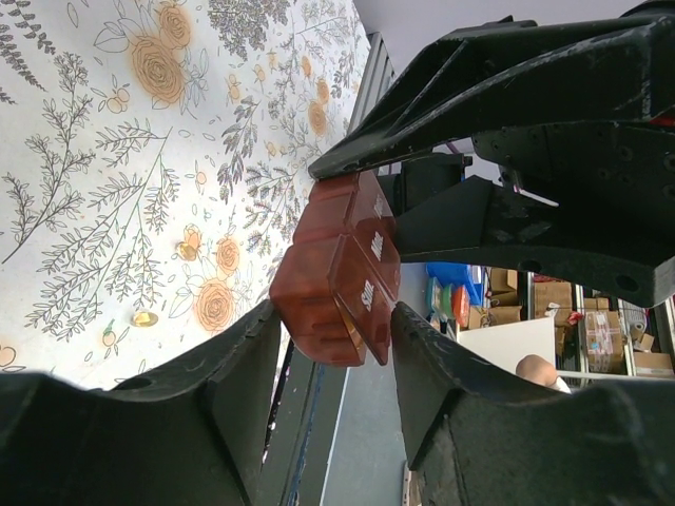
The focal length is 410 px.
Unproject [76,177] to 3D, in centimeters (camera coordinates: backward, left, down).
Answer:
(-22.7, 14.6, -4.4)

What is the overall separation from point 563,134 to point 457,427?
0.12 m

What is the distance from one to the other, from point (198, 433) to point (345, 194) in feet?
0.35

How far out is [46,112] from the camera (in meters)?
0.21

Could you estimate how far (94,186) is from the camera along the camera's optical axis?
0.24 metres

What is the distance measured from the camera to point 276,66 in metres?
0.40

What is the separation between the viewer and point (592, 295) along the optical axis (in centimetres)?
366.4

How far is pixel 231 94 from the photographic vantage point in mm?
344

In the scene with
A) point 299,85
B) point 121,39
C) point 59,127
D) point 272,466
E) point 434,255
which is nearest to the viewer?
point 434,255

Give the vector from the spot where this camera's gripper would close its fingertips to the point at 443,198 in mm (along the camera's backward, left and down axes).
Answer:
(-53, -53, -48)

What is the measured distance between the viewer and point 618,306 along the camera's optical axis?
11.769 ft

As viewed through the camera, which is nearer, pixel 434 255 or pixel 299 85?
pixel 434 255

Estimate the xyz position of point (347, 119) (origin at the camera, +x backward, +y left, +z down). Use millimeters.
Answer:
(-545, -11, -182)

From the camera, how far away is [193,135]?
12.00 inches

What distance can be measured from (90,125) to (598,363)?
13.574 ft

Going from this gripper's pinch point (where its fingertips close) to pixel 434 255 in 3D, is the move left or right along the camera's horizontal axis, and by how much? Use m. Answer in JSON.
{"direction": "right", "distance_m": 0.043}

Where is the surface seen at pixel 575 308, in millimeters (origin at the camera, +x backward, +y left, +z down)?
(-3636, -2106, 459)

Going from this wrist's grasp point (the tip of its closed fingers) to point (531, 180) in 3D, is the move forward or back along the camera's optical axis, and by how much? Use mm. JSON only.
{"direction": "forward", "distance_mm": 33}

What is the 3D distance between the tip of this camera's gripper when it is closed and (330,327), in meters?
0.02

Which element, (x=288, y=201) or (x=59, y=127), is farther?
(x=288, y=201)

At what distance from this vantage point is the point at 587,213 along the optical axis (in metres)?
0.15

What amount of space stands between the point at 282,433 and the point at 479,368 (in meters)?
0.34

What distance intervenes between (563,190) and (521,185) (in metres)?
0.03

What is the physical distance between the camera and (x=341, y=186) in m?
0.16

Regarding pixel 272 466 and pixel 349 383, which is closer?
pixel 272 466

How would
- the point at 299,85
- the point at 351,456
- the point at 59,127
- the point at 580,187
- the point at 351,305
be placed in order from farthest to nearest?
the point at 351,456 → the point at 299,85 → the point at 59,127 → the point at 580,187 → the point at 351,305

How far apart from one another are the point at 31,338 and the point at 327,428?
1.075 feet
